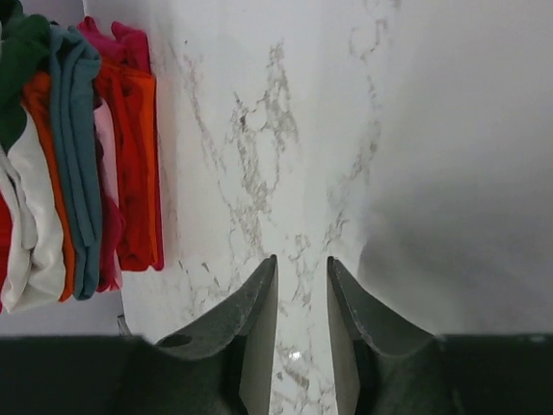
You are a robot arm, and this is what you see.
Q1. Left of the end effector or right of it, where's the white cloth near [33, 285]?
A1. left

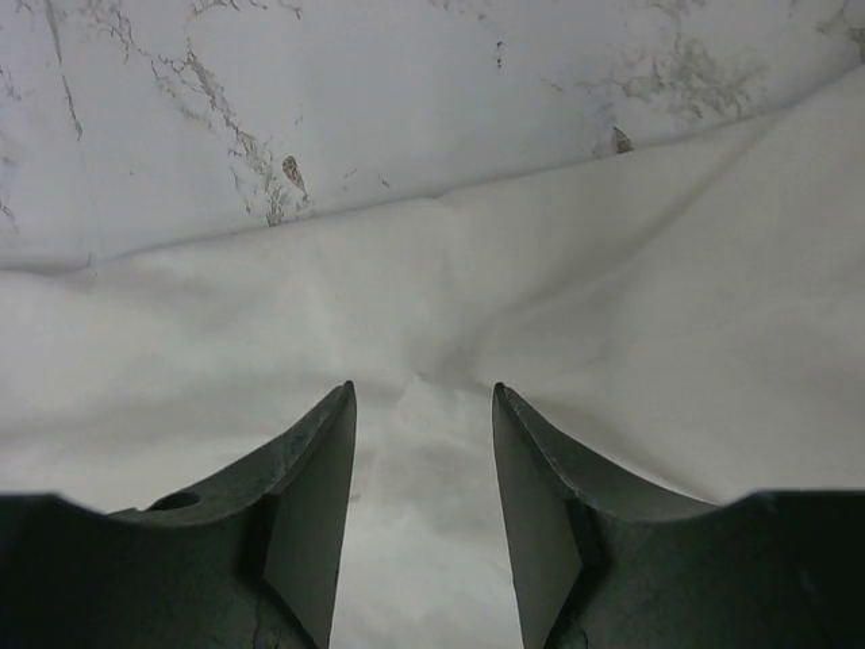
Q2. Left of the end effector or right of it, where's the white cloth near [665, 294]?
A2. right

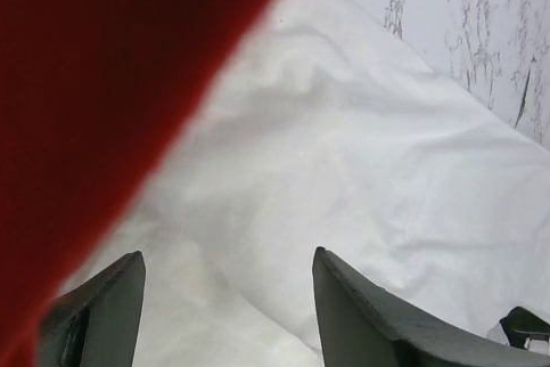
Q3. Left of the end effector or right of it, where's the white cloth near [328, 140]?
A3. right

